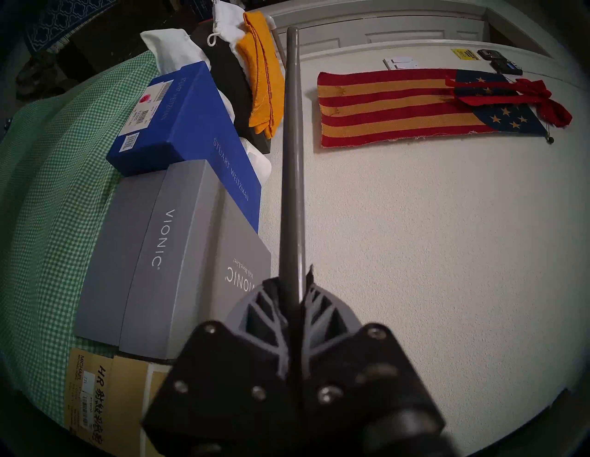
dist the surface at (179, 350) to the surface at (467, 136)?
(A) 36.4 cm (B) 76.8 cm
(B)
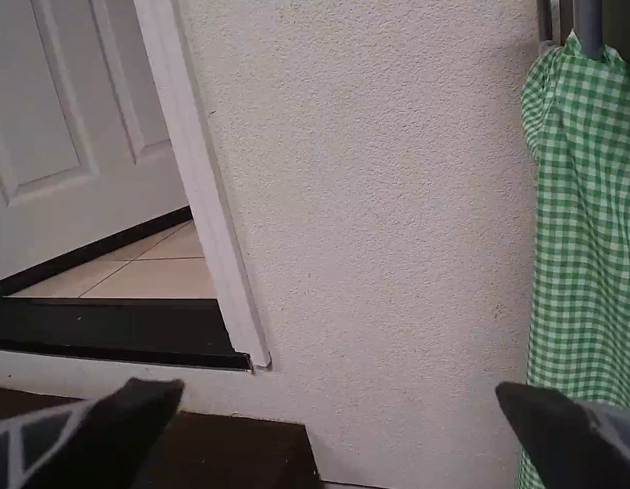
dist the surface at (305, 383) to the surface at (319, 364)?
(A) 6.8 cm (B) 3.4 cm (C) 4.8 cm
(C)
